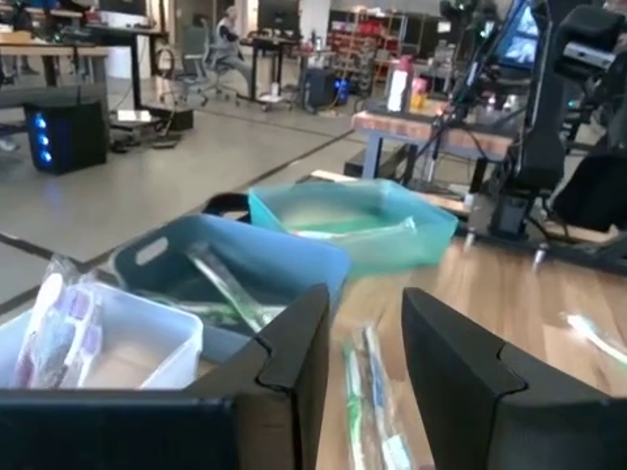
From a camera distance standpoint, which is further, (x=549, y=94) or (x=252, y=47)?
(x=252, y=47)

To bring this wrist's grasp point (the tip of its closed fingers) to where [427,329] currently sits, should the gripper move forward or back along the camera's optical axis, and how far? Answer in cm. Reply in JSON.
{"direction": "back", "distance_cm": 2.6}

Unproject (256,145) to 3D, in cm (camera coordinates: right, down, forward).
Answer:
(-60.3, -95.2, 453.9)

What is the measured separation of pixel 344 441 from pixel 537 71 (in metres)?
0.577

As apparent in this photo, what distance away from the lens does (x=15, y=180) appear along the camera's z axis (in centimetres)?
306.2

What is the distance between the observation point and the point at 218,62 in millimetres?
5753

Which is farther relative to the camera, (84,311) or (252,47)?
(252,47)

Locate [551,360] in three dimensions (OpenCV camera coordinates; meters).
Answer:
(0.249, 0.132, 0.429)

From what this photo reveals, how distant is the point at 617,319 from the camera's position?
514mm

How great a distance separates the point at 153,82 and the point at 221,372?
5813mm

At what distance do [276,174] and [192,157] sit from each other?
853mm

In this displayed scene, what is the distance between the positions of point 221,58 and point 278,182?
3.078 metres

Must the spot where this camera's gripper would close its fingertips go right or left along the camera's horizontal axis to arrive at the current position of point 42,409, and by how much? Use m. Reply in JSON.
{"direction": "left", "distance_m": 0.036}

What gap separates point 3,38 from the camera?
9.750 ft

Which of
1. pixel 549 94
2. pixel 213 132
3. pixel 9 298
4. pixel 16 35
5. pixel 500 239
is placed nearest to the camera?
pixel 549 94

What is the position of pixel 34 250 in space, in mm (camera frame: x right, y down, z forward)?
(-1447, 78, 2225)

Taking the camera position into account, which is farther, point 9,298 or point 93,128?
point 93,128

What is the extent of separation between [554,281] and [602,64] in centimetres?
34.2

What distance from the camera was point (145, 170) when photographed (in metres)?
3.539

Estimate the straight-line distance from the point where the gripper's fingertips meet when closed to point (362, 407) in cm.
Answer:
26.2

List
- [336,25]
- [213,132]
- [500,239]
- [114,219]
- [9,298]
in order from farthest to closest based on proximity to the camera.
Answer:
1. [336,25]
2. [213,132]
3. [114,219]
4. [9,298]
5. [500,239]

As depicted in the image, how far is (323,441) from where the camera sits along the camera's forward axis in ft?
1.047

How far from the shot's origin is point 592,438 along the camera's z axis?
40mm

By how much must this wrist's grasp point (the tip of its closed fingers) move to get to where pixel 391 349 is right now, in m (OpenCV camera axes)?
(0.065, 0.096, 0.318)

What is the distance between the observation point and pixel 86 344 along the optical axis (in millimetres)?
342

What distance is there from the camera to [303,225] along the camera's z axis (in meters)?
0.669

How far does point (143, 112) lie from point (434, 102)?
10.921 ft
